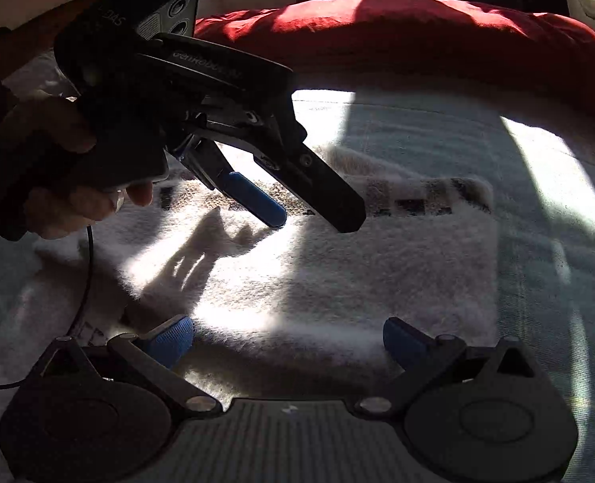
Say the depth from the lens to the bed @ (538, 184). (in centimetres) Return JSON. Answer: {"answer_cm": 25.1}
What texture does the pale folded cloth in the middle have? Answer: Soft and fuzzy
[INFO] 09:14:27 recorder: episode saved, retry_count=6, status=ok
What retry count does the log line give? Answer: 6 retries
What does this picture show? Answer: A hand holds a black gripper device with a blue finger pad over a pale, fuzzy folded cloth, with another gripper's jaws at the bottom edge.
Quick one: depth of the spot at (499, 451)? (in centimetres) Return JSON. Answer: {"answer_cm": 3.5}
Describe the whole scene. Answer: A pale, fuzzy cloth with a dark patterned band lies folded on a bluish fabric surface, with red fabric along the far side. A hand at the left holds a black gripper device above it, while the black jaws with blue pads of another gripper show at the bottom. Bright patches of sunlight and deep shadows fall across everything.
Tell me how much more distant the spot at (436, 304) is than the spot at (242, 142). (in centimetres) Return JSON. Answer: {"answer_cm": 3.2}
